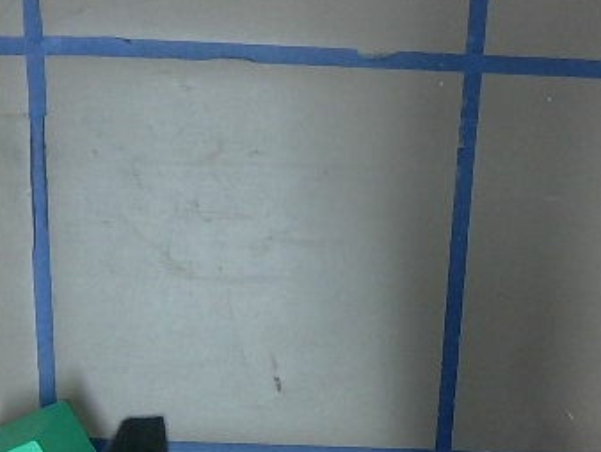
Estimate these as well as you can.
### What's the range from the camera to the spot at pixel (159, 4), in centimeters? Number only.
45.3

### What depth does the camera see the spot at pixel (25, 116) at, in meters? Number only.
0.472

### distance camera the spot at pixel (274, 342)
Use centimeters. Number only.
49.6

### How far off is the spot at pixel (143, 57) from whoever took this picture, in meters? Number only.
0.461

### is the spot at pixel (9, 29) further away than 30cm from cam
yep

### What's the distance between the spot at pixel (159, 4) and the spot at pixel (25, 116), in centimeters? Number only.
9.8

